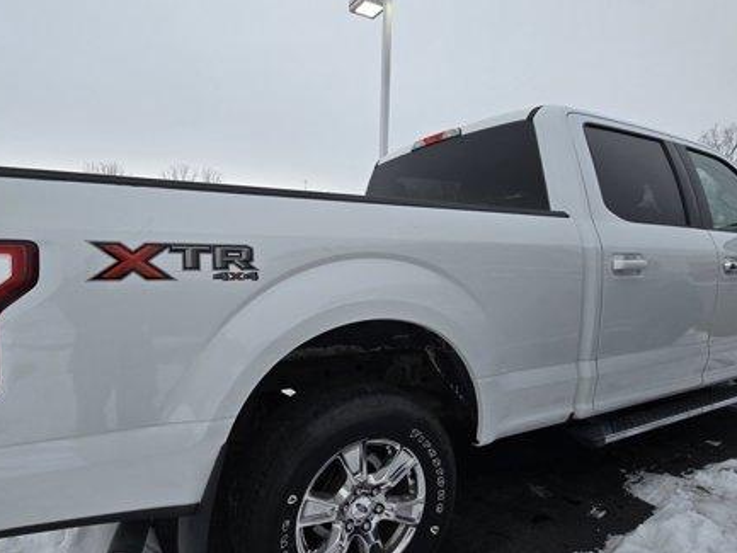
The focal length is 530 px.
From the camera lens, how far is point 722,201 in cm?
361

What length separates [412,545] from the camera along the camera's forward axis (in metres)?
1.99

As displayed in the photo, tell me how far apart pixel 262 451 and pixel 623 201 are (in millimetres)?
2235

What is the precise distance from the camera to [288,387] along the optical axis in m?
1.88

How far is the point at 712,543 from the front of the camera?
2433 millimetres

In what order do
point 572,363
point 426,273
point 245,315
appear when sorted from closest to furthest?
point 245,315 < point 426,273 < point 572,363

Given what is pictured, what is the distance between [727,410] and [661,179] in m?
2.59

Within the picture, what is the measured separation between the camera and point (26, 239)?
125cm

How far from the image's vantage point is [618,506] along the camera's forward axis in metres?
2.81

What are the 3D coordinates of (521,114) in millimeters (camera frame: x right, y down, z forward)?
(784, -835, 2843)

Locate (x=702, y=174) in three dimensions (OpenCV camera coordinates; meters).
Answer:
(2.10, -0.64, 3.55)

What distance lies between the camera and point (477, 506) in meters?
2.83

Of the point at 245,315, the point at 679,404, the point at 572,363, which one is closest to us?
the point at 245,315

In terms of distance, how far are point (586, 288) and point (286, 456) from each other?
155 cm

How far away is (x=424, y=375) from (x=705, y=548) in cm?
144

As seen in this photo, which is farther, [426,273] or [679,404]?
[679,404]

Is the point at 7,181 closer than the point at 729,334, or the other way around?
the point at 7,181

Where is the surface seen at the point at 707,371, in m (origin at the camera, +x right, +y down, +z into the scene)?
(1.99, 0.57, 3.27)

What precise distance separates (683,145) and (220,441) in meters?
3.34

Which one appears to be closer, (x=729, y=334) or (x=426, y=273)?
(x=426, y=273)

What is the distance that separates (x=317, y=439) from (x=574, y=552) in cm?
146

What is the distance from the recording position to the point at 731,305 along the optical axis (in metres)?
3.32

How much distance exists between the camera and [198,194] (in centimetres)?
151
